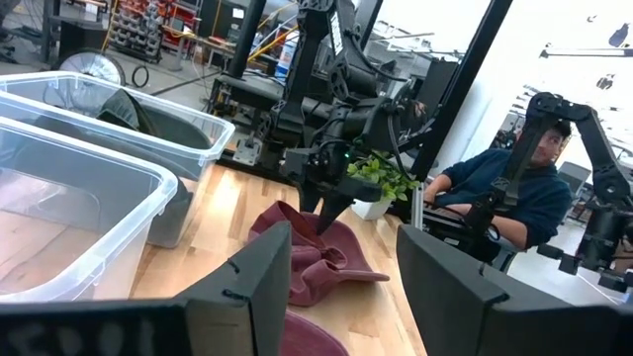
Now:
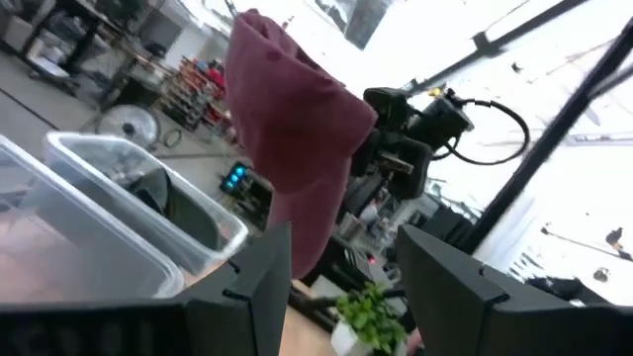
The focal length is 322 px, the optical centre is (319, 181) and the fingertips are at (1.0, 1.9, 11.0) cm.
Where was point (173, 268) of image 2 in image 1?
[164, 171]
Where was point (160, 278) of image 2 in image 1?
[152, 182]
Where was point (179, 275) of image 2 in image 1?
[171, 176]
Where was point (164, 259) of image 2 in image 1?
[151, 164]
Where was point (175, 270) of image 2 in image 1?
[166, 172]
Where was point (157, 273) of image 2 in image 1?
[150, 179]
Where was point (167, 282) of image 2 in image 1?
[160, 183]
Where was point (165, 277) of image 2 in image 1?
[157, 180]
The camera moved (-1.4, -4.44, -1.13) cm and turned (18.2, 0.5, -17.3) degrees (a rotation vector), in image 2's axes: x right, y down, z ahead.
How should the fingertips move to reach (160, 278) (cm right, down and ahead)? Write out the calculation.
In image 1: (152, 182)
Lens distortion: small
Corrected for the turn = (152, 182) rotated by (-18.2, -0.5, 17.3) degrees = (136, 233)
Shift in y = 233 − 278 = -45 px
Pixels from centre = 233 − 181 = 52 px
Depth = (focal length × move down − pixels from centre × move ahead) / shift = (322 × (-4.44) − 52 × (-1.13)) / (-45) = (-1429.68 − (-58.76)) / (-45) = -1370.92 / (-45) = 30.5 cm
Right of the camera ≈ -15.1 cm
Down from the camera ≈ 9.3 cm
From the fingertips = (right, down, depth) − fingertips = (-15.1, 9.3, 30.5) − (1.0, 1.9, 11.0) = (-16.1, 7.4, 19.5) cm
Would the fingertips close on that exact spot? no
